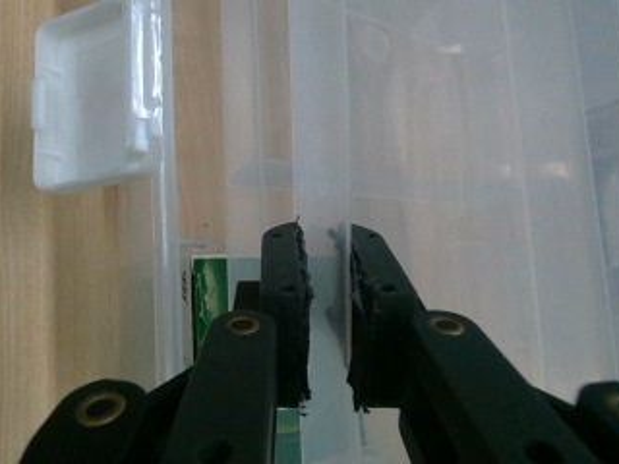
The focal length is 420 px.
extra camera distance pixel (x=49, y=149) compared to pixel (x=294, y=242):
0.050 m
camera-nearest of pixel (x=256, y=376) and the green label located at (x=211, y=281):
Pixel (x=256, y=376)
pixel (x=198, y=254) distance from viewpoint:
0.155 m
pixel (x=213, y=316) compared to pixel (x=171, y=225), nearer:
Pixel (x=171, y=225)
Euclidean distance pixel (x=256, y=376) to the green label located at (x=211, y=281):
0.099 m
